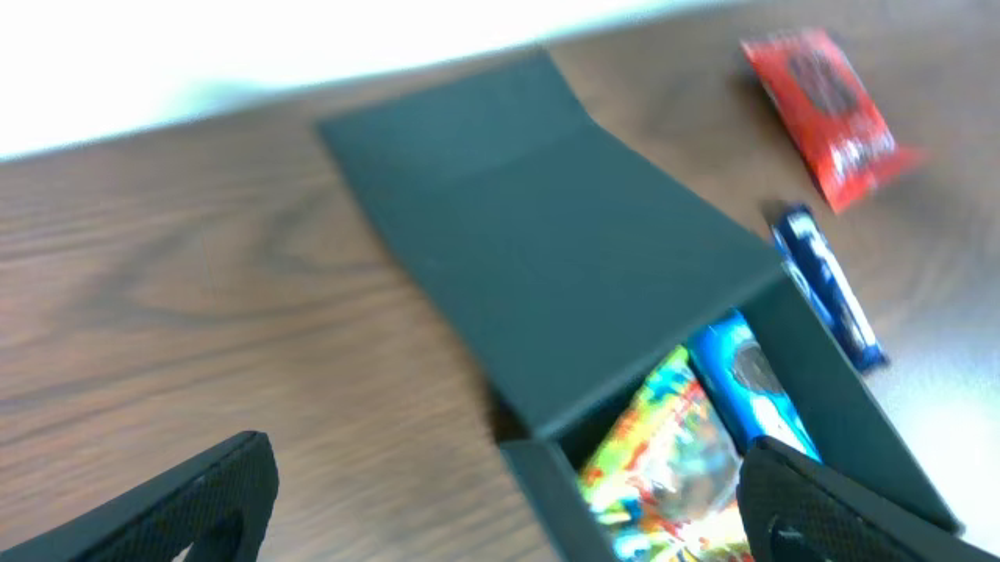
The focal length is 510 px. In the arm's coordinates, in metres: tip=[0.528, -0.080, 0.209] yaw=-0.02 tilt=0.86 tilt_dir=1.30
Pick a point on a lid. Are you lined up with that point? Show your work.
Lid: at (574, 259)
Spot straight below the gripper: (392, 470)
Gap right in the image ≈ 0.092 m
Gap up in the image ≈ 0.121 m
Image right, in the arm's axes = (cos(yaw), sin(yaw)) = (cos(-0.02), sin(-0.02)) = (1.000, -0.020)
Image up, in the arm's axes = (-sin(yaw), cos(yaw)) = (0.020, 1.000)
Move = gap right × image right + gap up × image up = 0.092 × (1.000, -0.020) + 0.121 × (0.020, 1.000) = (0.094, 0.119) m
New position = tip + move = (0.528, -0.080) + (0.094, 0.119) = (0.622, 0.039) m
Length of the move = √(0.094² + 0.119²) = 0.152 m
Lined up (within 0.02 m)? 0.152 ≥ 0.02, so no
